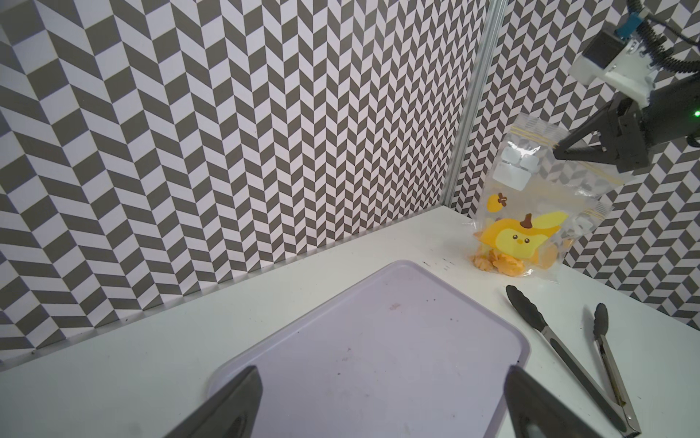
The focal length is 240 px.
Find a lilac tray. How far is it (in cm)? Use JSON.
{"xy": [392, 362], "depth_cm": 34.0}
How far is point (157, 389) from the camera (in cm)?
28.1
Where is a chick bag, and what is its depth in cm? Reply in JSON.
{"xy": [540, 206], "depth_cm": 44.7}
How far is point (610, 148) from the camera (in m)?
0.304
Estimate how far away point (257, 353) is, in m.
0.327
